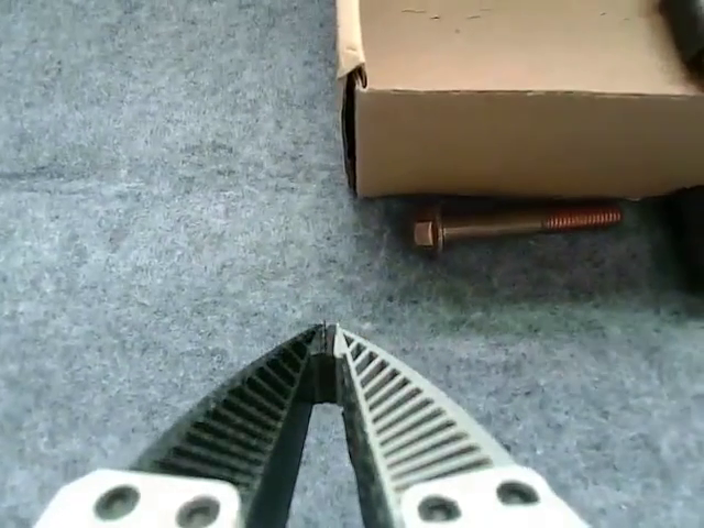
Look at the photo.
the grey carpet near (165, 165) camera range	6.4 inches
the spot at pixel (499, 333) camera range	6.0 inches
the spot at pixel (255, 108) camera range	6.7 inches
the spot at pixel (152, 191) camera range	6.3 inches
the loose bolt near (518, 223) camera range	6.0 inches
